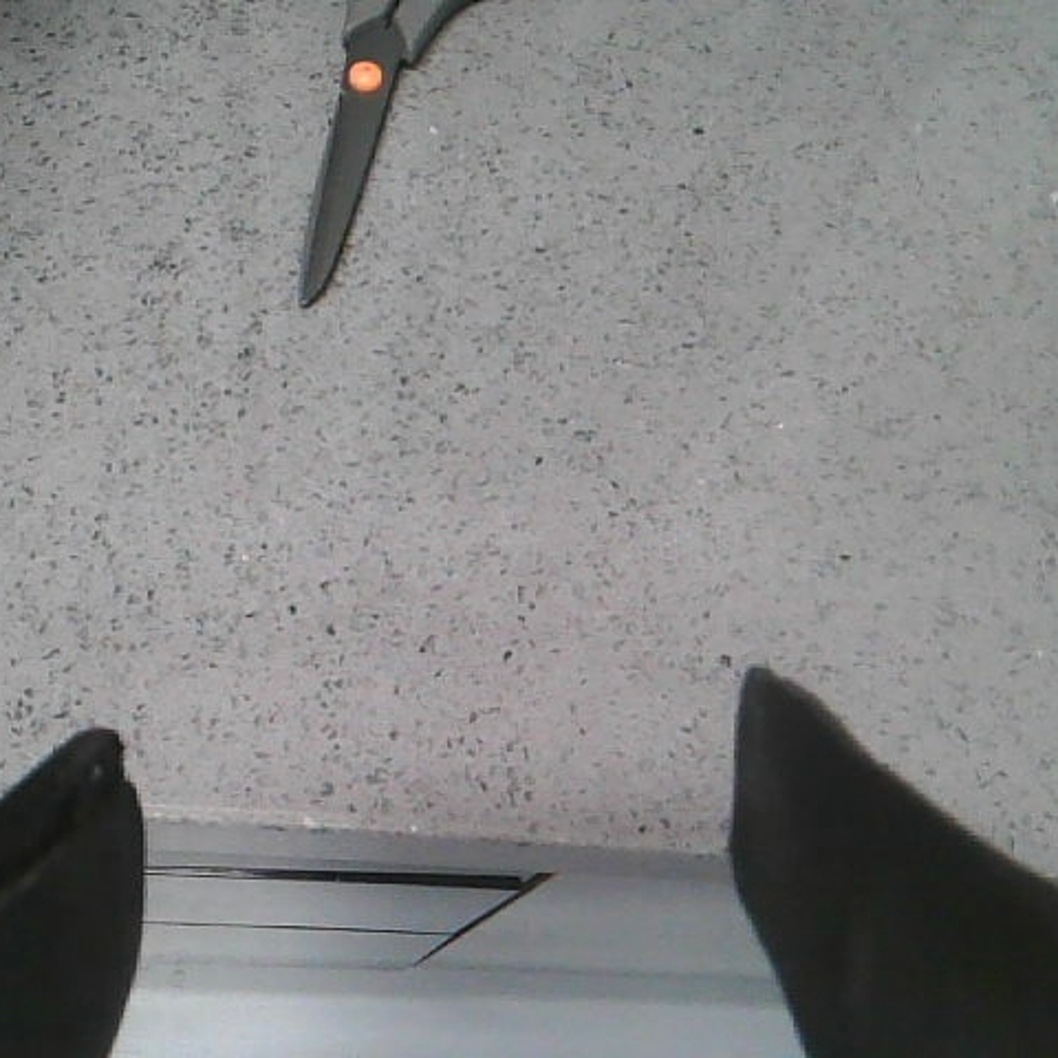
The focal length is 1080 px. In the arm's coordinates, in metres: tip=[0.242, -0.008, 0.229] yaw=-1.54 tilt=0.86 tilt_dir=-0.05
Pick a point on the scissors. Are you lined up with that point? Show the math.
Scissors: pixel (397, 42)
Where the gripper would land if it went straight down: (397, 943)
Error right in the picture ≈ 0.001 m
Error up in the picture ≈ 0.252 m
Picture right, in the arm's axes = (cos(yaw), sin(yaw)) = (cos(-1.54), sin(-1.54)) = (0.031, -1.000)
Picture up, in the arm's axes = (-sin(yaw), cos(yaw)) = (1.000, 0.031)
Move = error right × picture right + error up × picture up = 0.001 × (0.031, -1.000) + 0.252 × (1.000, 0.031) = (0.252, 0.007) m
Goal = tip + move = (0.242, -0.008) + (0.252, 0.007) = (0.494, -0.001) m
Length of the move = √(0.252² + 0.007²) = 0.252 m
Lined up (within 0.02 m)? 0.252 ≥ 0.02, so no
